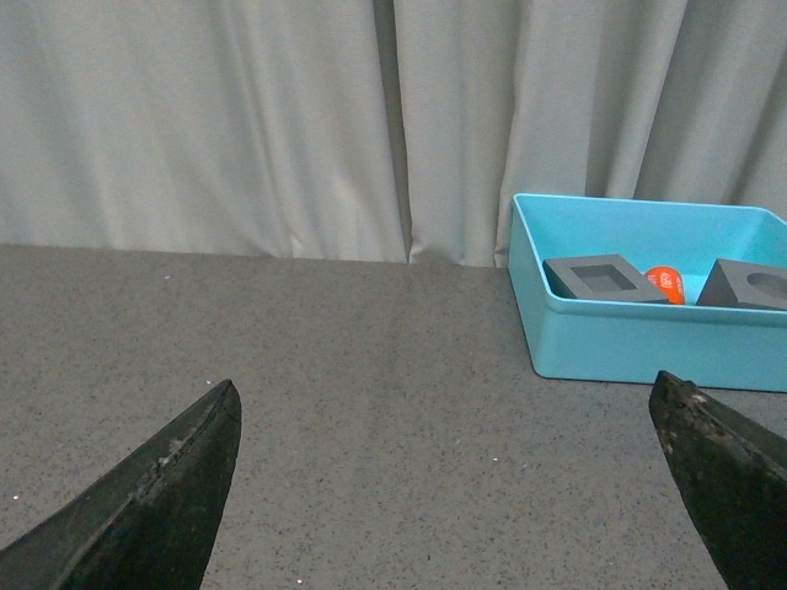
Query: By how much, and which way, is the box at 652,338 off to the side of the gripper in meters? No need to be exact. Just the number. Positive means left.
Result: -0.23
Query: If the hand keeps moving straight where it points, how far until the fingertips are level with the box at 652,338 in meters? No need to be exact. Just the number.
Result: 0.29
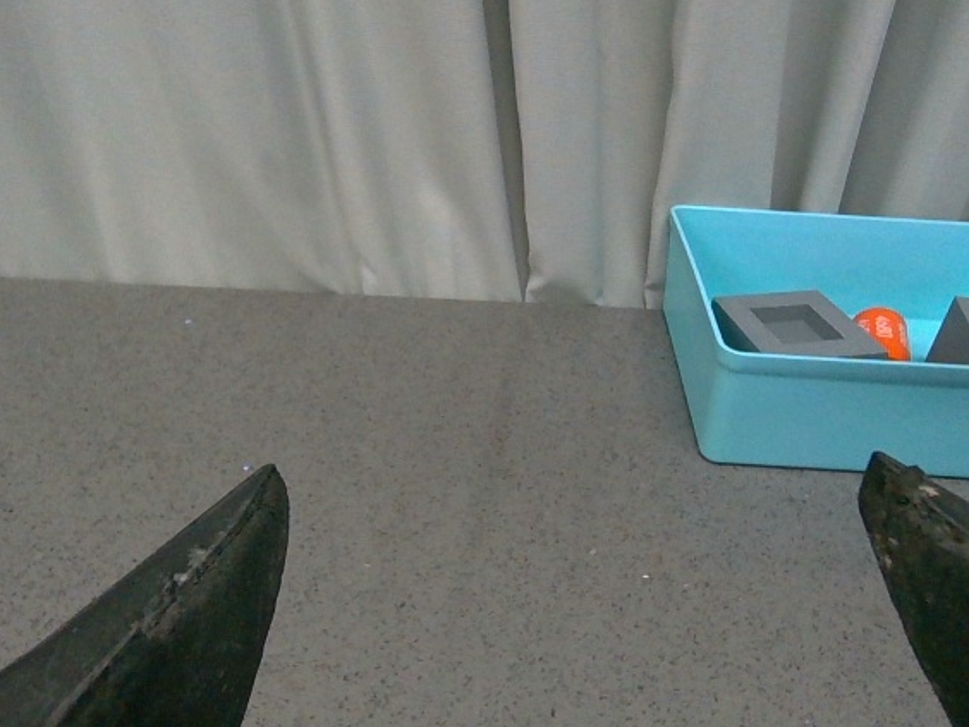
Query: By how much, and which way, is the light-blue box at 846,415 off to the side of the gripper in meters? No need to be exact. Just the number. Use signs: + is left.
Result: -0.22
Query: If the hand keeps moving straight where it points, how far until the fingertips are level with the light-blue box at 846,415 in meters? No need to be exact. Just the number.
Result: 0.29
